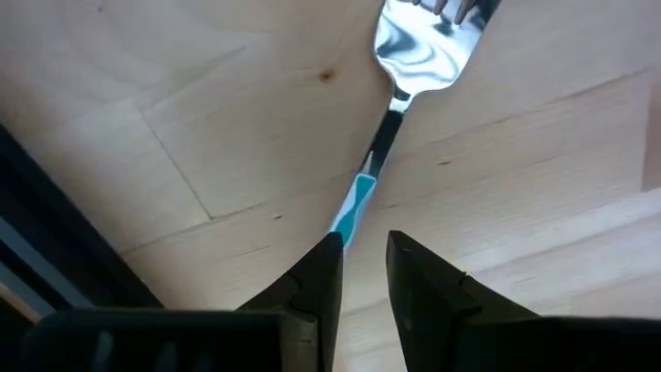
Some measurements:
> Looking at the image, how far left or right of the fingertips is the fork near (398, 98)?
1.0 cm to the right
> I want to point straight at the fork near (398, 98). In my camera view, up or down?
Up
